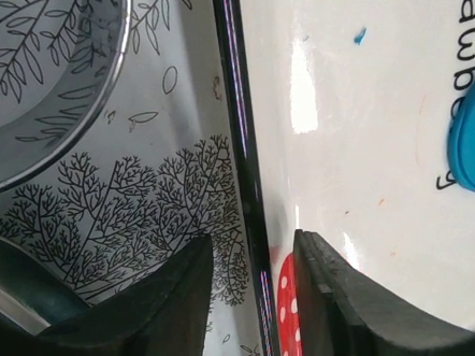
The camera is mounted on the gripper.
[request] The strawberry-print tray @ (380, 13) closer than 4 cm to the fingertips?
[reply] nope
